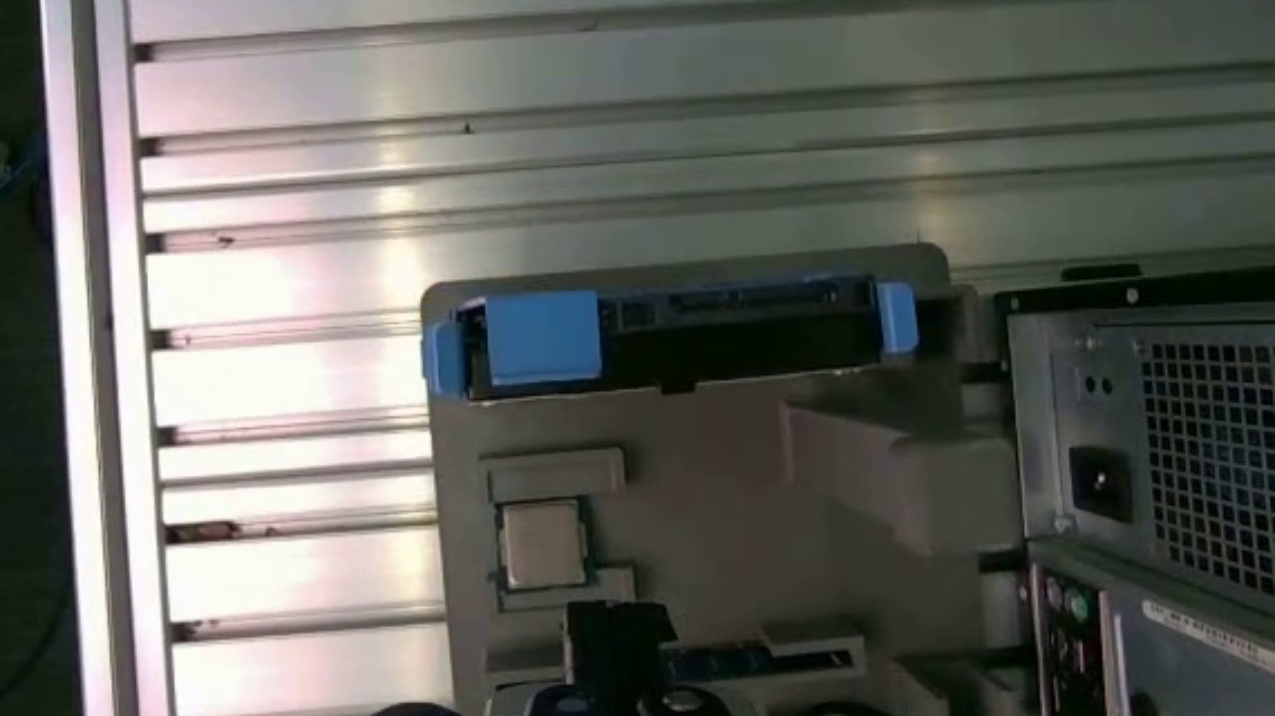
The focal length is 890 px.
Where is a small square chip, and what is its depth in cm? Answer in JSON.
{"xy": [540, 542], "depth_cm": 34.7}
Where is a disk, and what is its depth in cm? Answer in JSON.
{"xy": [683, 338], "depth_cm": 21.3}
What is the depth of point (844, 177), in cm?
37.2
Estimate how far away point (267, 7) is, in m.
0.370
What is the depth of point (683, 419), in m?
0.359
